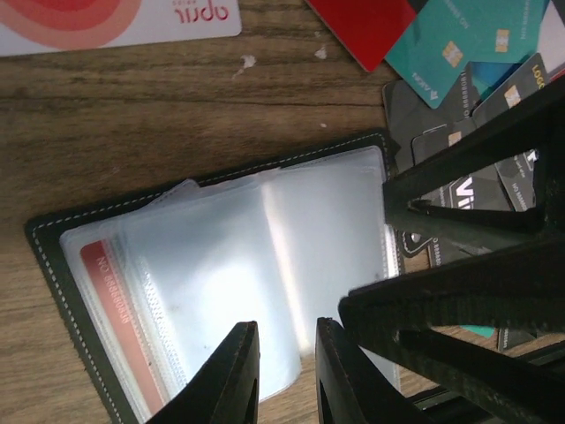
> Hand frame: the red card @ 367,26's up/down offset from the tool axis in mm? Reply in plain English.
83 mm up in the tool frame.
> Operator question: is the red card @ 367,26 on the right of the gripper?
yes
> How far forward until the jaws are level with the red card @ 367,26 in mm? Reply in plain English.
102 mm from the fingertips.
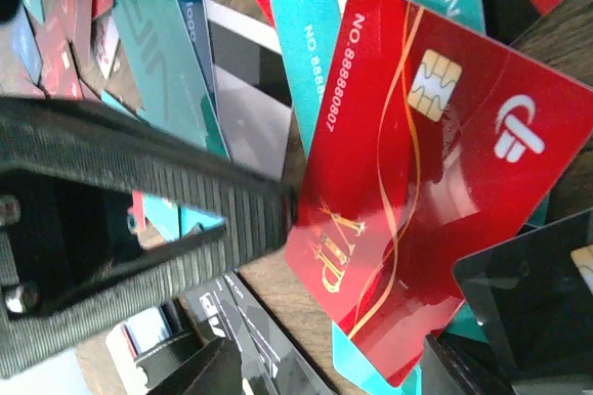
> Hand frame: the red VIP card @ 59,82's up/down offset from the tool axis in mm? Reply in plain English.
42 mm up in the tool frame.
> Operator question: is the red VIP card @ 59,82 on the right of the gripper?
no
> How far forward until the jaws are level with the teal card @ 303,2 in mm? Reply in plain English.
35 mm from the fingertips.
